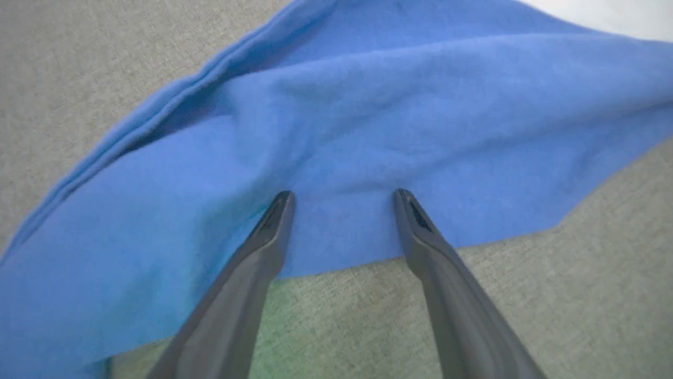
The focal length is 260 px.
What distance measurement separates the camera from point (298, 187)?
101 mm

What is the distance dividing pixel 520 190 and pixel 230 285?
0.110m

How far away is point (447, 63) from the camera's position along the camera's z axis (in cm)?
9.4

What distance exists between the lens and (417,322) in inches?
3.53

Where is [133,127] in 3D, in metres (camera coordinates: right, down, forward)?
(-0.077, -0.020, 0.095)

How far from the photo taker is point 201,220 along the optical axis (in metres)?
0.085

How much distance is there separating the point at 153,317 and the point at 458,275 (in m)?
0.101

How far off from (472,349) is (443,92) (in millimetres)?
83

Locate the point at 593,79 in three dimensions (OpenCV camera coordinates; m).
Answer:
(0.101, -0.040, 0.095)

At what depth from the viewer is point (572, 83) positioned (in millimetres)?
94

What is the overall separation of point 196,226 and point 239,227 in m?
0.015

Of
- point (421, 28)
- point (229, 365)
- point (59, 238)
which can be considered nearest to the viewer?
point (229, 365)

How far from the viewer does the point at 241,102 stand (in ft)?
0.307

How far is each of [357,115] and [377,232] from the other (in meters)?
0.046

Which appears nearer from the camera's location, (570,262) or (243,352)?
(243,352)

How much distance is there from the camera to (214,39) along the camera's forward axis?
0.113 metres

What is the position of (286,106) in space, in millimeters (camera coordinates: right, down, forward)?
(-18, -27, 92)

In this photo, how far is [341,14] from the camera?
4.32 inches

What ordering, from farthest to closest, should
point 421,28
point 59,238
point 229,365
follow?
point 421,28 > point 59,238 > point 229,365

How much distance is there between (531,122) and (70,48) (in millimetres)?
215

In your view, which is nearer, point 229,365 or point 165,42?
point 229,365

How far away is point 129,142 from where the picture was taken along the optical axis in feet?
0.310
